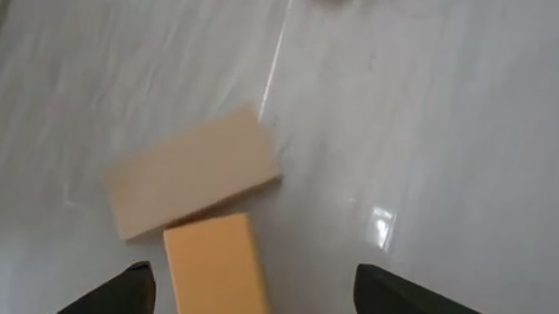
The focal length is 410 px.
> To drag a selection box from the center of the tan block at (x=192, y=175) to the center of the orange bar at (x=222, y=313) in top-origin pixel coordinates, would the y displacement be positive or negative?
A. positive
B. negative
A. positive
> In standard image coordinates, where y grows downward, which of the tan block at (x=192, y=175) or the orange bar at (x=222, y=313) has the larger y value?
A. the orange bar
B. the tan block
A. the orange bar
